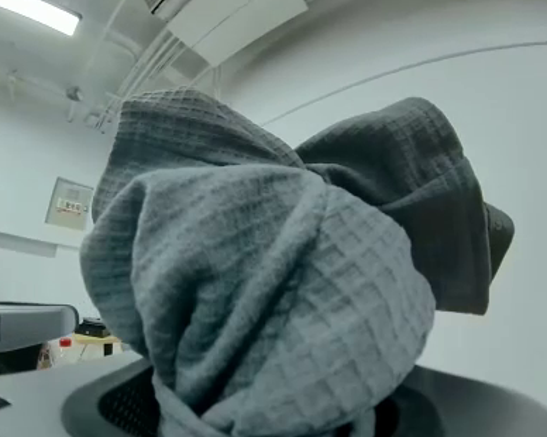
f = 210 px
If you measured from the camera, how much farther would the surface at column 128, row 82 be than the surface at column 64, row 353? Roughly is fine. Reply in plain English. Approximately 1.4 m.
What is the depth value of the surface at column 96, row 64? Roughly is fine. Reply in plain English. Depth: 1.5 m.
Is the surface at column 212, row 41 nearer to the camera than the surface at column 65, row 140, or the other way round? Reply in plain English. The surface at column 212, row 41, it seems.
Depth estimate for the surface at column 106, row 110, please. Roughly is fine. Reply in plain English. Roughly 2.0 m from the viewpoint.
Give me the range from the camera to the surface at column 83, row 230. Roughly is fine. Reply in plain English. 1.9 m or so.
